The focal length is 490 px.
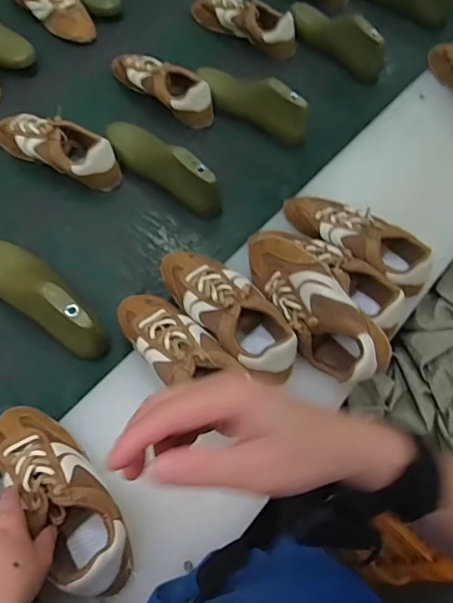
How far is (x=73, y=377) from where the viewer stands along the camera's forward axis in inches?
24.77

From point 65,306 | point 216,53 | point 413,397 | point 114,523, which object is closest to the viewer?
point 114,523

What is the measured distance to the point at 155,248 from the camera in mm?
760

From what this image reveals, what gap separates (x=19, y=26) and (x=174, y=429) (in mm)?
1074

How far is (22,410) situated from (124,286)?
0.240 meters

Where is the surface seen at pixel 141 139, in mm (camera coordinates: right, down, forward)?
(-135, -254, 798)

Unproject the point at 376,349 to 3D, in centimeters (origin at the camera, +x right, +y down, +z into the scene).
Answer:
(17.5, 5.8, 56.9)

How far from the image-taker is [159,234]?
770 millimetres

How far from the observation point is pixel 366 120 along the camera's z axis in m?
0.875

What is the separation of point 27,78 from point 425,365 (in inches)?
34.99

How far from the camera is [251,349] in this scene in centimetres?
62.5

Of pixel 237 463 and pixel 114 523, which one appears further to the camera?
pixel 114 523

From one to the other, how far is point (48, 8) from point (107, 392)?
0.804m

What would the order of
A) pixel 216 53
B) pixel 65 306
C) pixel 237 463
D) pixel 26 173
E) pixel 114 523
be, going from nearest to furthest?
pixel 237 463, pixel 114 523, pixel 65 306, pixel 26 173, pixel 216 53

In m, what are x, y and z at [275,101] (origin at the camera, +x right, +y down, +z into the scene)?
(0.081, -0.331, 0.842)

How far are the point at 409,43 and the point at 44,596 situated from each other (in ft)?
3.892

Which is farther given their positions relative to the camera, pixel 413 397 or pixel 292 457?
pixel 413 397

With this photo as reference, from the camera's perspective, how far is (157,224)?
2.546ft

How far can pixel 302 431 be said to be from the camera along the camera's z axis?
242mm

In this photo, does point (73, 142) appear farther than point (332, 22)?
No

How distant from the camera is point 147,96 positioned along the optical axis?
0.910 m

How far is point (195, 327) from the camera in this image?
592mm

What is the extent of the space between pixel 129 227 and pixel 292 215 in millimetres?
255
